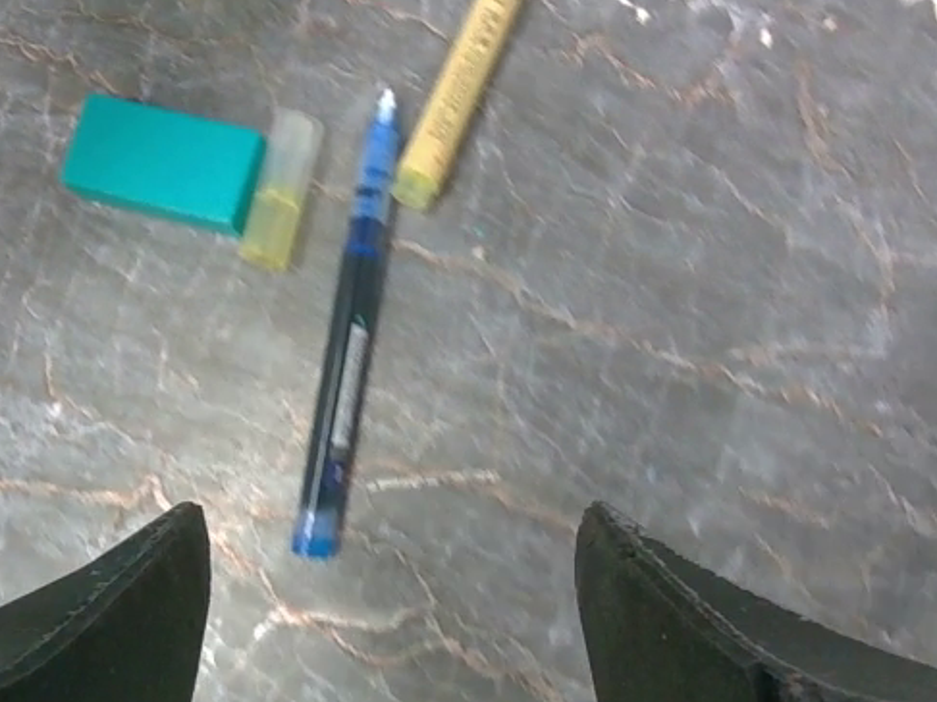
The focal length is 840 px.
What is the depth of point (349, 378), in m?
0.209
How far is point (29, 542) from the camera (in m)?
0.219
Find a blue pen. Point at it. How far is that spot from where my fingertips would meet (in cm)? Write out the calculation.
Where the fingertips would meet: pixel (391, 519), depth ≈ 15.0 cm
Blue pen: pixel (355, 307), depth ≈ 20.9 cm
Forward = object depth - fingertip depth = 20.9 - 15.0 = 5.9 cm
Right of the fingertips ≈ -1.0 cm
Down from the fingertips ≈ -4.6 cm
Total distance = sqrt(forward^2 + right^2 + down^2) = sqrt(5.9^2 + (-1.0)^2 + (-4.6)^2) = 7.5 cm
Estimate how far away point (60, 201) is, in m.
0.228
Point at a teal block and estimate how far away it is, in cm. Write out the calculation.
Position in the image: (162, 162)
Edges: (150, 212), (174, 113)
Size in the image = sqrt((174 - 150)^2 + (212 - 113)^2) = 102 px
True size ≈ 2.6 cm
Depth = focal length * true size / size in the image = 840 * 2.6 / 102 = 21.4 cm
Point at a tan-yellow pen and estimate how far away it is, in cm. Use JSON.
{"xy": [454, 103], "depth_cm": 20.7}
